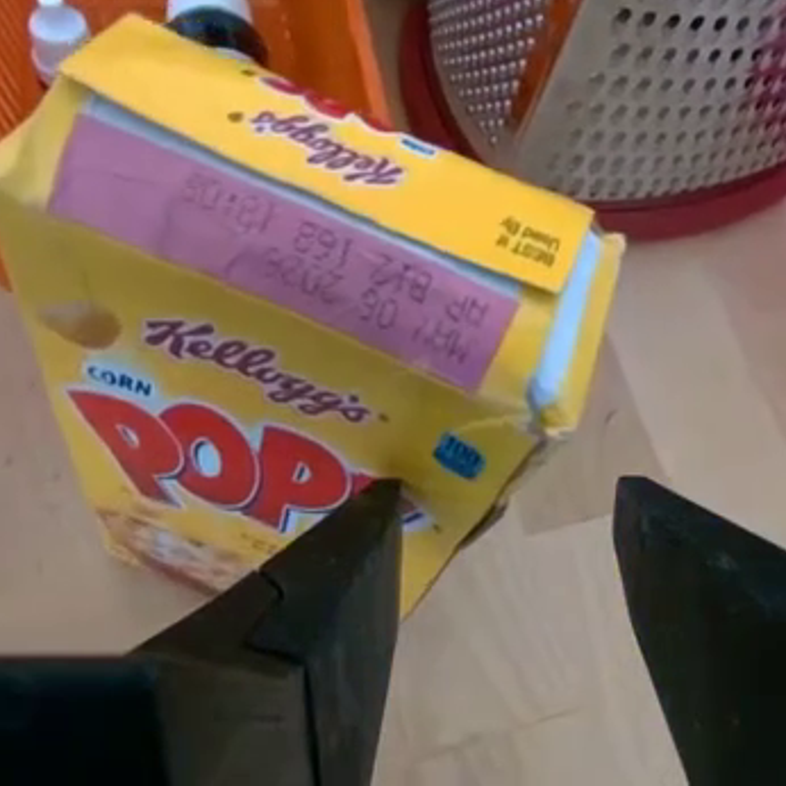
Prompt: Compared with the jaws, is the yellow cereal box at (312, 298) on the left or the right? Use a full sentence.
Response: From the hand's current position, the yellow cereal box at (312, 298) is to the left.

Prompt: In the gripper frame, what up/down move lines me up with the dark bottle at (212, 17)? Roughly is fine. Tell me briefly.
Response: Move the gripper 8cm up.

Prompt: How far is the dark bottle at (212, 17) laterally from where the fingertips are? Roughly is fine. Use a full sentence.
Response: The off-center distance of the dark bottle at (212, 17) from the gripper centerline is 8cm left.

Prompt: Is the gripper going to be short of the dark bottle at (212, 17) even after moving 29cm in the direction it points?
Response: no

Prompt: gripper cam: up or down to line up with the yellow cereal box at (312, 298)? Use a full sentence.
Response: Aiming the end effector at the yellow cereal box at (312, 298) requires, in the camera image, a move up.

